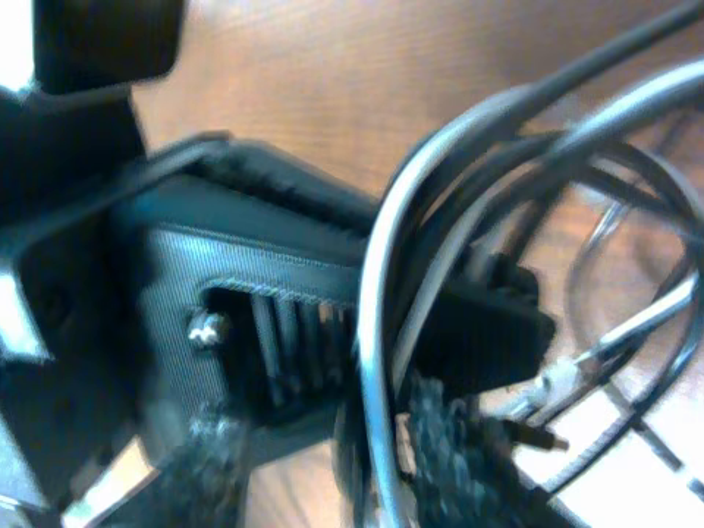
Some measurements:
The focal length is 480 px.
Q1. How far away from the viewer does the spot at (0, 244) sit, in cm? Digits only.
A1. 6.5

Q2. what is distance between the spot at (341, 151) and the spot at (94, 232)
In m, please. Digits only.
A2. 0.322

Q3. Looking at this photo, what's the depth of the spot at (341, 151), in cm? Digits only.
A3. 38.4

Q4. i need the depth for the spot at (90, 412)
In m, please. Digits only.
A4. 0.086

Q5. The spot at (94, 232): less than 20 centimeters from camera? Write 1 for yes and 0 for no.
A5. 1

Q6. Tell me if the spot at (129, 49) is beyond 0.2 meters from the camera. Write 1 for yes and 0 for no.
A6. 0

